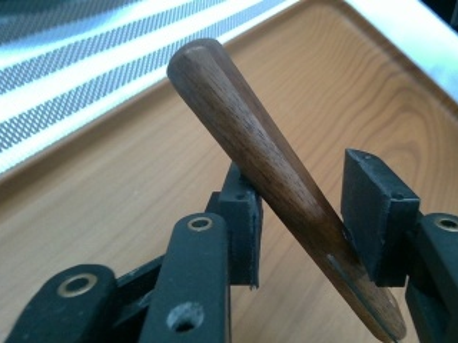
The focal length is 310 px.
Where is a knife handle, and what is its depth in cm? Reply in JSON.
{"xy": [208, 80], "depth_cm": 7.1}
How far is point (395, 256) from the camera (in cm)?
7.8
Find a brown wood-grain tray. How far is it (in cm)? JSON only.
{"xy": [89, 206], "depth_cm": 12.2}
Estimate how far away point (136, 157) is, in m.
0.140
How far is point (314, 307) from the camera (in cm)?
14.5
